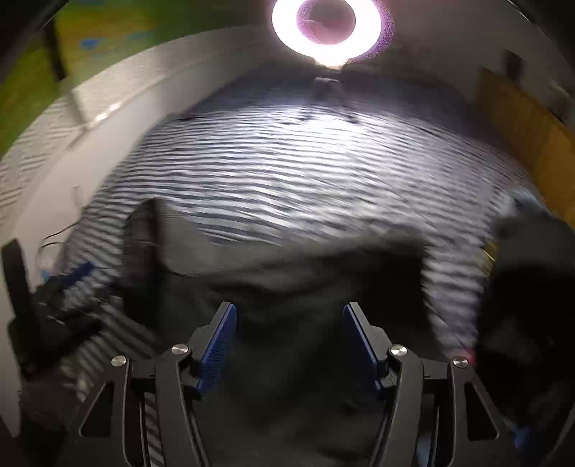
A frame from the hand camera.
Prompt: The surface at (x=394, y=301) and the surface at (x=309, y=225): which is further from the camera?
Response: The surface at (x=309, y=225).

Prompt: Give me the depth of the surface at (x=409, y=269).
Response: Approximately 0.231 m.

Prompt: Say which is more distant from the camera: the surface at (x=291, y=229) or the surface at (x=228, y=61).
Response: The surface at (x=228, y=61).

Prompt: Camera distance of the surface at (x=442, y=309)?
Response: Approximately 0.237 m.

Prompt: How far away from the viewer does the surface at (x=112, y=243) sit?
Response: Approximately 0.416 m.

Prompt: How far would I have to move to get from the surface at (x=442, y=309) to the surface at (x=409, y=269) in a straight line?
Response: Approximately 0.089 m.

